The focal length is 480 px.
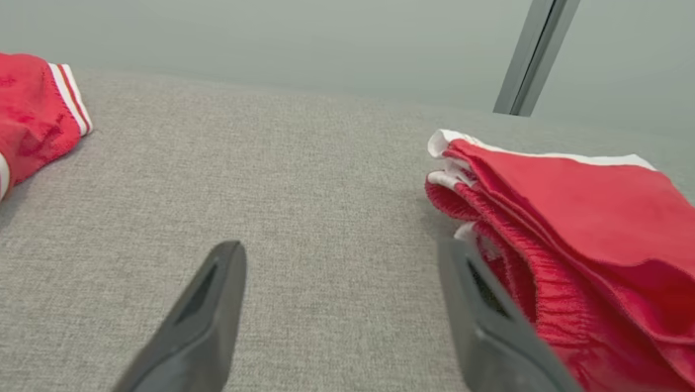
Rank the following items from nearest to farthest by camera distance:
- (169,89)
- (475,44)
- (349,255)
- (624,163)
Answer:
(349,255), (624,163), (169,89), (475,44)

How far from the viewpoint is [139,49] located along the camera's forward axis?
66.2 cm

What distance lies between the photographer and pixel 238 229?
236mm

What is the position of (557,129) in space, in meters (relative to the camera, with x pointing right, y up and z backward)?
(0.177, 0.056, -0.413)

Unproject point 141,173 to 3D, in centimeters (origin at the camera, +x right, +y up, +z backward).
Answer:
(-11.0, 1.1, -26.4)

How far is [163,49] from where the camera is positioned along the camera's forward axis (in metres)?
0.664

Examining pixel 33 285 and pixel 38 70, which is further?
pixel 38 70

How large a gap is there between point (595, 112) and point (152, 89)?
66.1 cm

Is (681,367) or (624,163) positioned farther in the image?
(624,163)

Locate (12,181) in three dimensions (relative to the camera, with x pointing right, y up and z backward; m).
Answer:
(-0.159, 0.007, -0.230)

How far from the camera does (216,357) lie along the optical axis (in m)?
0.080

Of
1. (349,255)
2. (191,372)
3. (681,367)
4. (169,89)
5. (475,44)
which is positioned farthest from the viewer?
(475,44)

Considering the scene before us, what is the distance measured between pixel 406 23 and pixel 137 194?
508 millimetres

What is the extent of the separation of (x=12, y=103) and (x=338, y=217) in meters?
0.176

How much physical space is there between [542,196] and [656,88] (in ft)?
2.254

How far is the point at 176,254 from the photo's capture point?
0.216 meters

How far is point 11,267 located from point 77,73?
216 millimetres

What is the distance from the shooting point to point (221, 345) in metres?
0.082

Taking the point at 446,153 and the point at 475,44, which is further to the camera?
the point at 475,44

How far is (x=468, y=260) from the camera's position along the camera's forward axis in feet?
0.311

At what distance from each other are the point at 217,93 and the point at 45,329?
0.765ft

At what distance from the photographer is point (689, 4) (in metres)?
0.664

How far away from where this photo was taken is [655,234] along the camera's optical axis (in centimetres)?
19.7
